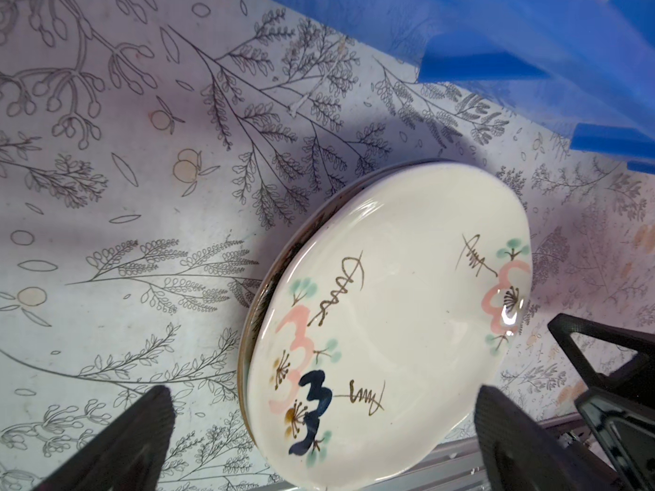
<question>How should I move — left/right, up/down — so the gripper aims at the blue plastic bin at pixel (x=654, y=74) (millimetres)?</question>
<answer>right 90 millimeters, up 83 millimeters</answer>
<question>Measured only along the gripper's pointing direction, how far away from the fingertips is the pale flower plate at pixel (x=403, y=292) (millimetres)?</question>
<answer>~89 millimeters</answer>
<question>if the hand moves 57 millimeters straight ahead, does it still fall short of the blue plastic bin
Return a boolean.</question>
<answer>false</answer>
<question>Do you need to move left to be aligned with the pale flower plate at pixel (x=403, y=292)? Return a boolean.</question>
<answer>false</answer>
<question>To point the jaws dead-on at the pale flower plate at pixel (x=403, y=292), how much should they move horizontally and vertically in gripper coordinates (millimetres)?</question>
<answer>right 48 millimeters, down 31 millimeters</answer>
